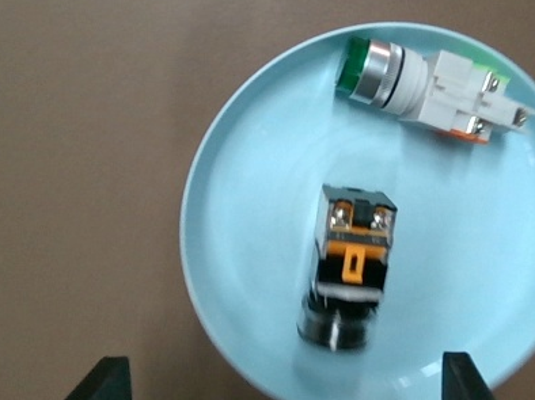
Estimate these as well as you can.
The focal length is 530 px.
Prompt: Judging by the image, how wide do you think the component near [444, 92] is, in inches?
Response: Somewhere near 1.2 in.

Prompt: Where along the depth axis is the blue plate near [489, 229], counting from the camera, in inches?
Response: The blue plate near [489, 229] sits about 10.0 in away.

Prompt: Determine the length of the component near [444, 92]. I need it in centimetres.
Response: Maybe 8.1 cm.

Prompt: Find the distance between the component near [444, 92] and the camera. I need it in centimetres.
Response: 21.1 cm, roughly.

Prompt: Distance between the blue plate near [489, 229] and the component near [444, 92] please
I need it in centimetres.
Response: Best guess: 8.2 cm.

